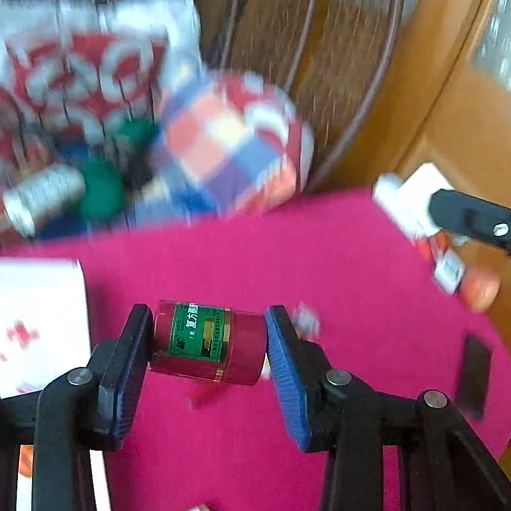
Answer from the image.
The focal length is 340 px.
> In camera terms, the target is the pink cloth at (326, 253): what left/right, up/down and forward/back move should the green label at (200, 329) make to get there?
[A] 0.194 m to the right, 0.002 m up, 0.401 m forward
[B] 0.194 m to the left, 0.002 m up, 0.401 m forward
A
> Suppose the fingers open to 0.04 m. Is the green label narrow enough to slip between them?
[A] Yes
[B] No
A
